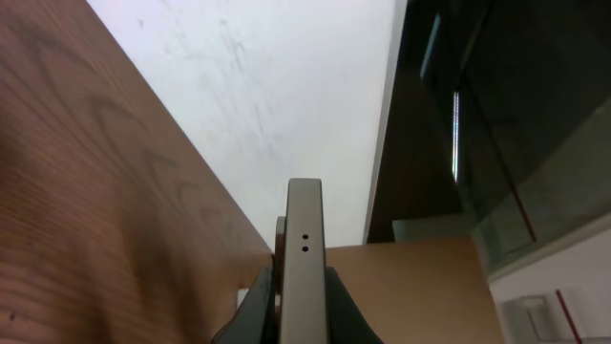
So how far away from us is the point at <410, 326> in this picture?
About 1.02 m
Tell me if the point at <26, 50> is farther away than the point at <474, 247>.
No
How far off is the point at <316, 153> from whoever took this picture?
About 0.65 m
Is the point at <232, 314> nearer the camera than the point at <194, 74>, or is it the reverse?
The point at <194, 74>
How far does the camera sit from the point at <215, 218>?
About 0.69 m
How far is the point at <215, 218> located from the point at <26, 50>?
About 0.47 m
